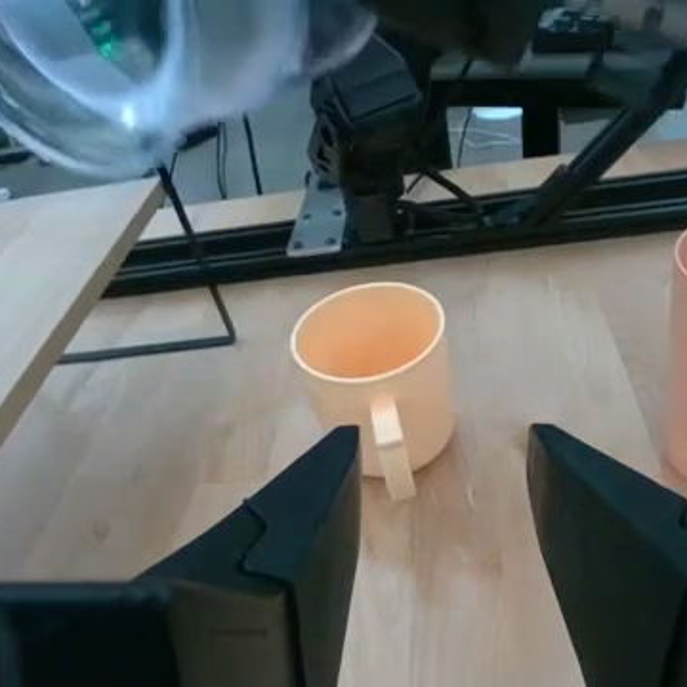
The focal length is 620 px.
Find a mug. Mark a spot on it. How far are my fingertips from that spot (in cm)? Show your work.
Where the fingertips would meet: pixel (447, 457), depth ≈ 11.0 cm
Mug: pixel (371, 346), depth ≈ 38.2 cm
Ahead = object depth - fingertip depth = 38.2 - 11.0 = 27.2 cm
Right of the fingertips ≈ -2.2 cm
Down from the fingertips ≈ -2.1 cm
Straight-line distance = √(ahead² + right² + down²) = √(27.2² + (-2.2)² + (-2.1)²) = 27.4 cm
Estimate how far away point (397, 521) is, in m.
0.349
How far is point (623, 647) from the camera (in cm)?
7.3
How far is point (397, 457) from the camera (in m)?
0.303
